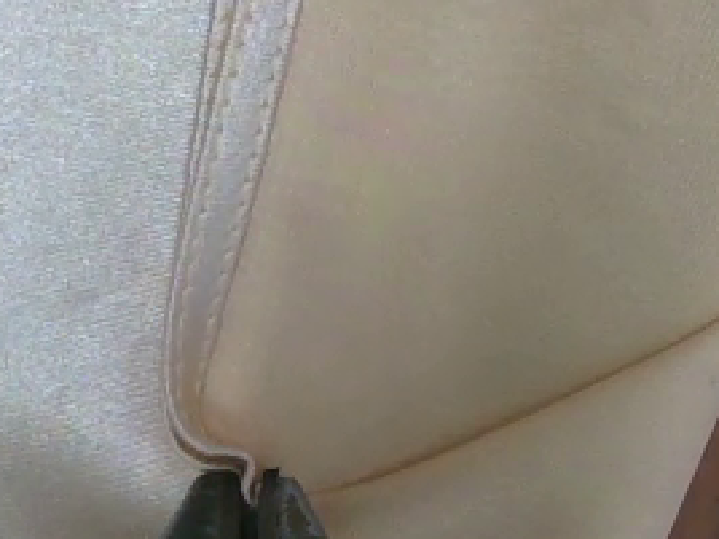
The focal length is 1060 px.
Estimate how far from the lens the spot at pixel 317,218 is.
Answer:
13.7 centimetres
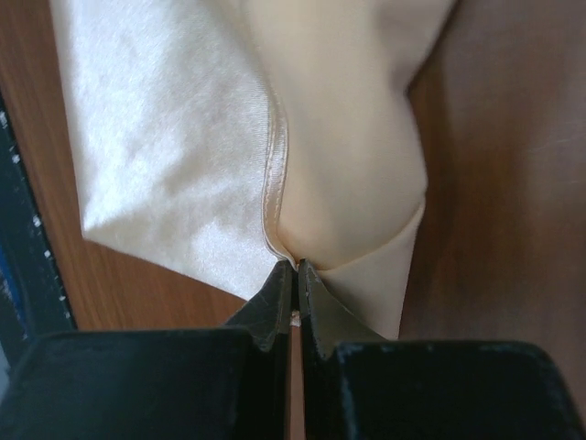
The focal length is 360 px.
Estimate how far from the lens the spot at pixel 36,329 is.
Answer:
28.3 centimetres
